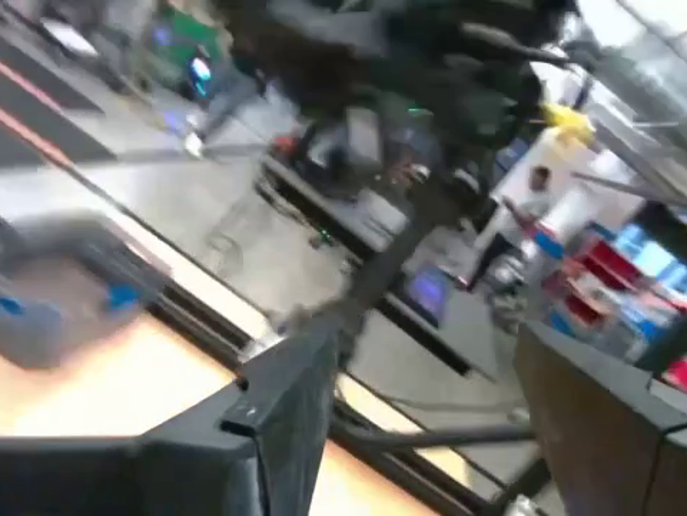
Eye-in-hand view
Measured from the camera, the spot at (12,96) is 276.9 centimeters away.
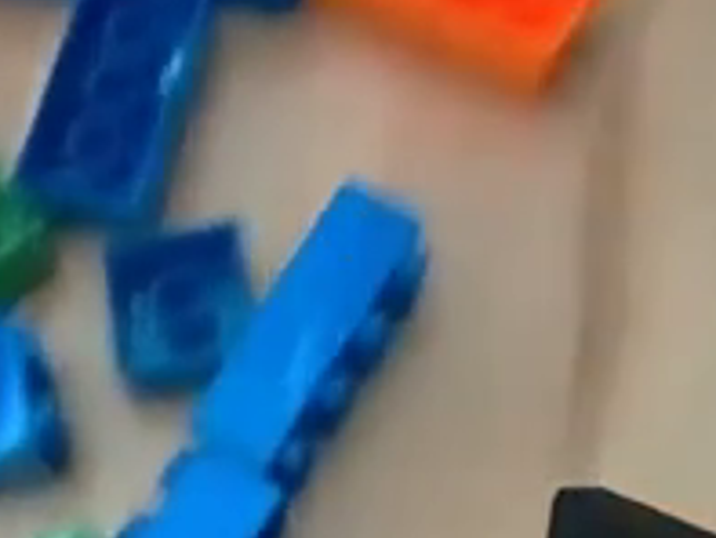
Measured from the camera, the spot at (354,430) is 27.2 centimeters away.
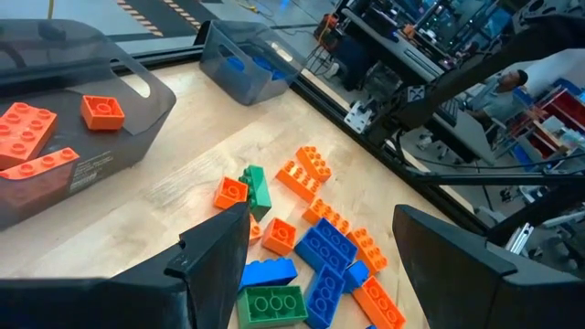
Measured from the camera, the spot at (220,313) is 7.8 centimeters away.
